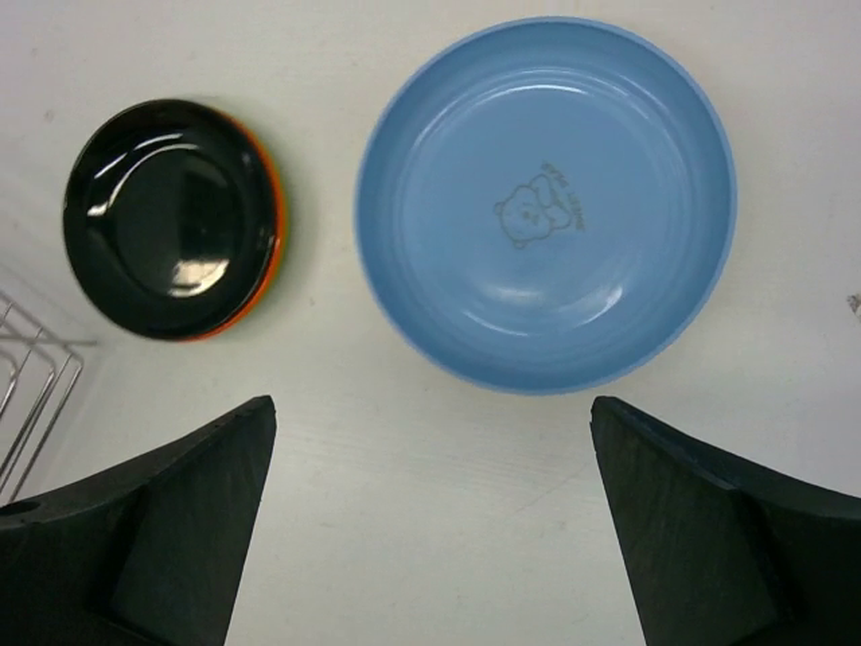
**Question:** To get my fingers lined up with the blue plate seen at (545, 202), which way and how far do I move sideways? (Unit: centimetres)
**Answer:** right: 6.5

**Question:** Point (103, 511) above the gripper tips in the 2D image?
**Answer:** no

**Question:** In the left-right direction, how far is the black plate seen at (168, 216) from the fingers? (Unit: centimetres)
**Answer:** left: 17.0

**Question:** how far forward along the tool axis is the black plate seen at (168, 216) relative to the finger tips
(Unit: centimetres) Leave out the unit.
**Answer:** 20.0

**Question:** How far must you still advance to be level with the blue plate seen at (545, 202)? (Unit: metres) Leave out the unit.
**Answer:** 0.169

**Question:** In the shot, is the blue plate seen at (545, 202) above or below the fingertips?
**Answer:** above

